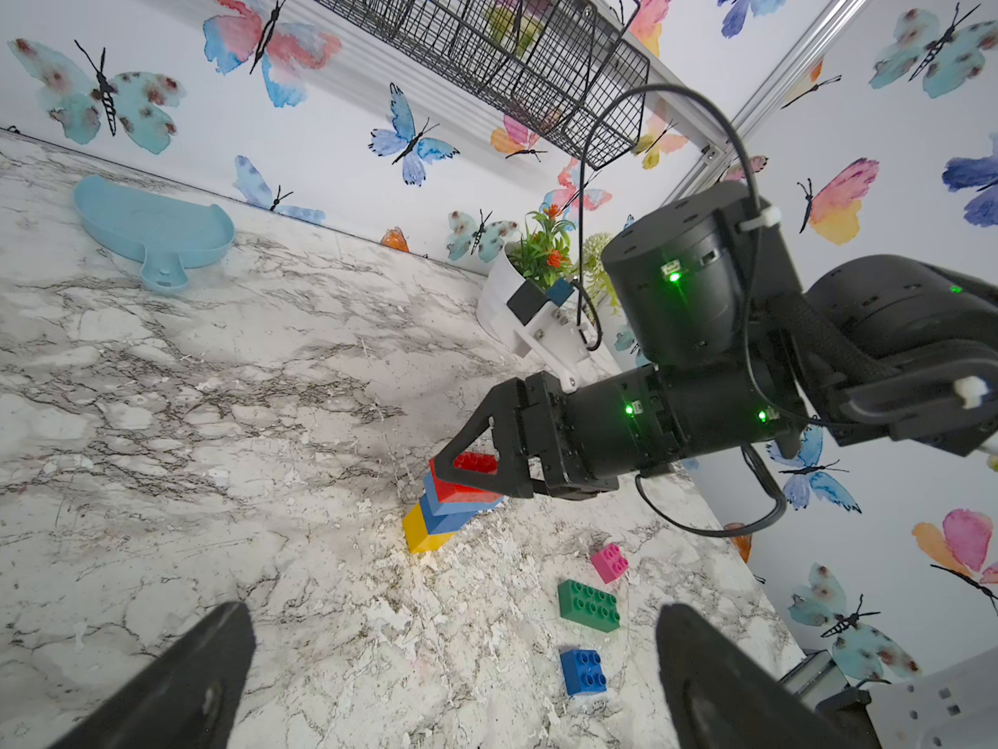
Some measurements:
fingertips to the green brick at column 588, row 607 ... 400 mm
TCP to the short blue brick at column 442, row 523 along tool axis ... 193 mm
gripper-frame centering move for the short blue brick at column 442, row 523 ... left by 6 mm and down by 162 mm
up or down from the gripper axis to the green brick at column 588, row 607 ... down
